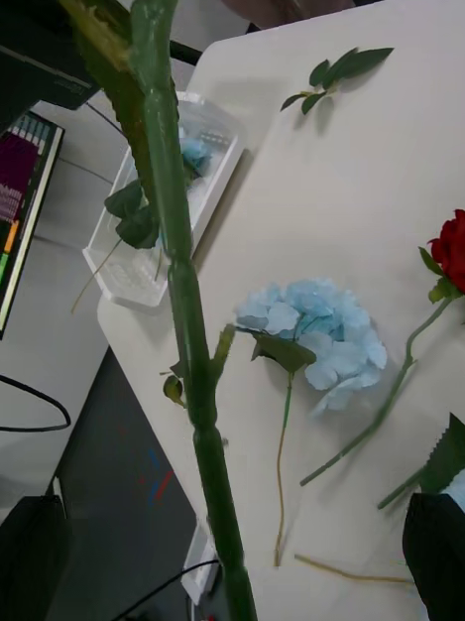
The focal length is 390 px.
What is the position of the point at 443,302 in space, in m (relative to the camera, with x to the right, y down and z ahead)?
(0.188, -0.007, 0.349)

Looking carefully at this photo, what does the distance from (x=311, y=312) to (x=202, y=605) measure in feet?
4.987

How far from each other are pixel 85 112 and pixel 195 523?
6.887 feet

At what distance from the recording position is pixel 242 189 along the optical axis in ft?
2.141

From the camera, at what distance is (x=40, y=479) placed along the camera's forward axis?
2973mm

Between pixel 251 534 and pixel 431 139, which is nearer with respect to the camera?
pixel 431 139

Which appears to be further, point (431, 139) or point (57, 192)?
point (57, 192)

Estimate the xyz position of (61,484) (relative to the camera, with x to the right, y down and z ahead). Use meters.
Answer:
(-1.281, 1.308, 2.871)

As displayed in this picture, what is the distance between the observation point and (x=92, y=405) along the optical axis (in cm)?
278.2

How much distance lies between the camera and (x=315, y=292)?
1.318 ft

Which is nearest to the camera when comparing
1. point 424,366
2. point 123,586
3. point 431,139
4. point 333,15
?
point 424,366

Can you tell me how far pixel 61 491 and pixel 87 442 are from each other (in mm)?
515

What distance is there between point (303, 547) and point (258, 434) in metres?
0.133

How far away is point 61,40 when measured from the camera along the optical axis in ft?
0.309

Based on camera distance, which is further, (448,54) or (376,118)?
(376,118)

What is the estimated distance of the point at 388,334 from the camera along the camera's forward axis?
15.49 inches

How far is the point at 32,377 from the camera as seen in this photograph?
2.548 m

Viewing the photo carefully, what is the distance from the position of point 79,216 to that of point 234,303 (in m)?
1.955

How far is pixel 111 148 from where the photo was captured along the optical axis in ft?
7.188

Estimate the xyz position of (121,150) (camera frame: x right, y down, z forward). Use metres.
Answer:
(-0.638, -0.921, 2.226)

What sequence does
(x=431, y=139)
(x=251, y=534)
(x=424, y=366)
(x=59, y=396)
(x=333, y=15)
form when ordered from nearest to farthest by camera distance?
1. (x=424, y=366)
2. (x=431, y=139)
3. (x=251, y=534)
4. (x=333, y=15)
5. (x=59, y=396)

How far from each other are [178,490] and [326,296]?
1655 mm

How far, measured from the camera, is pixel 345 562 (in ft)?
1.215
